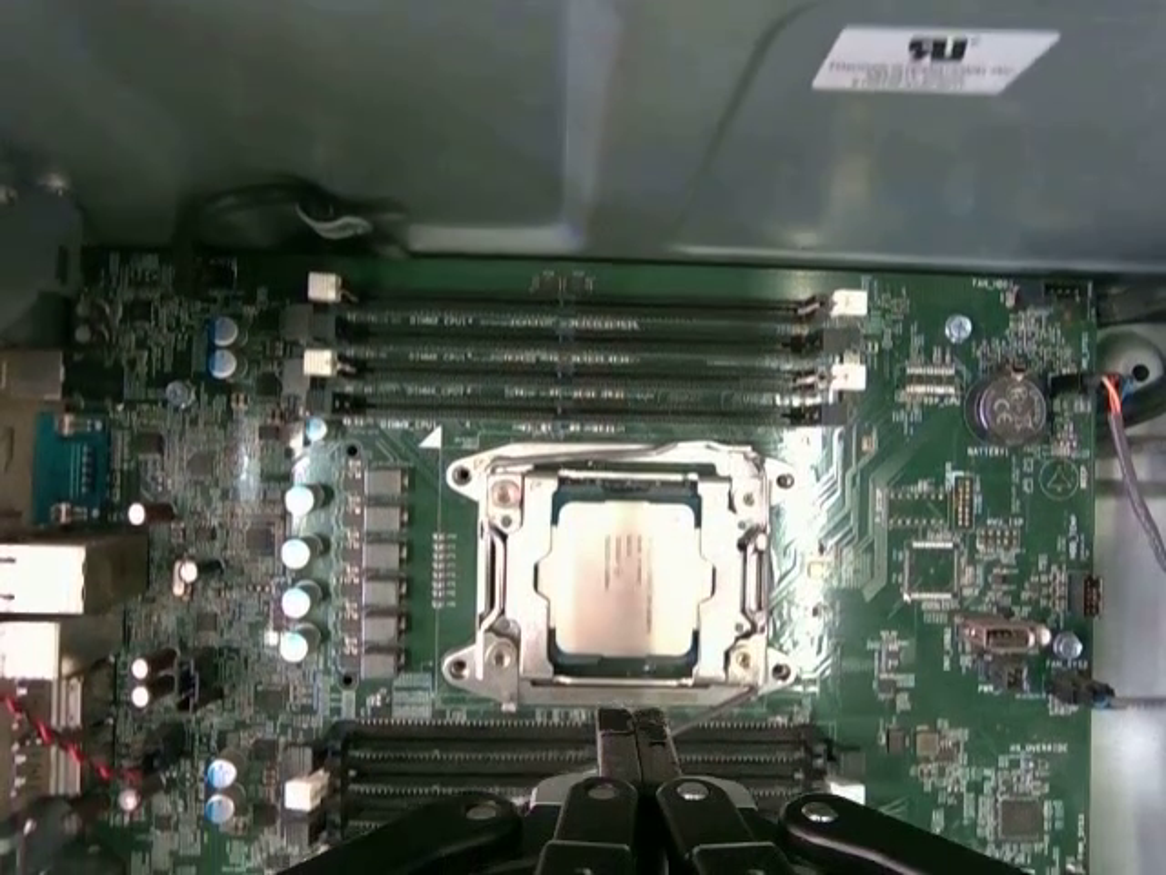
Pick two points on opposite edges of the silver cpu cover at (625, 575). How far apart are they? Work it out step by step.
True size ≈ 8.4 cm
Edges: (478, 575), (771, 575)
Apparent size = 771 - 478 = 293 px
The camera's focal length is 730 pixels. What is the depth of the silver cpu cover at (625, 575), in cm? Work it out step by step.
Distance = focal length × true size / apparent size = 730 × 8.4 / 293 = 20.9 cm
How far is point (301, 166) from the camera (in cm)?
15.9
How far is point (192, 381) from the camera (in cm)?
20.7
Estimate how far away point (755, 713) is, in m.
0.212
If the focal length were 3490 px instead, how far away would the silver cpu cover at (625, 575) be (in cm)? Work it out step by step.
Distance = focal length × true size / apparent size = 3490 × 8.4 / 293 = 100.1 cm
